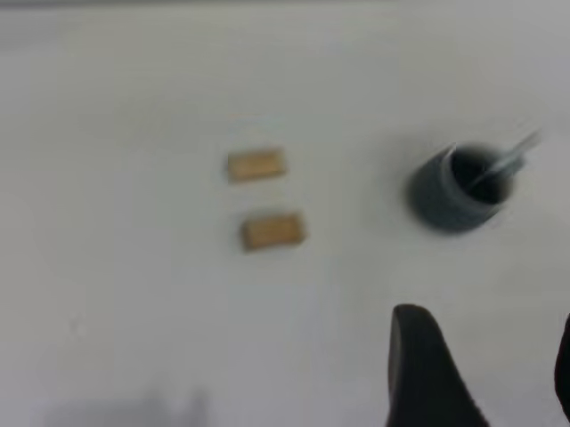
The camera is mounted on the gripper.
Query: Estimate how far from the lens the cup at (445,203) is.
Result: 589 mm.
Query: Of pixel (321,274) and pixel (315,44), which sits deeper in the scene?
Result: Pixel (315,44).
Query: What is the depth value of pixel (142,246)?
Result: 562 mm.
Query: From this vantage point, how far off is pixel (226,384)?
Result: 530 mm.
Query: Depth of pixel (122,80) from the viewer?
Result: 623 mm.
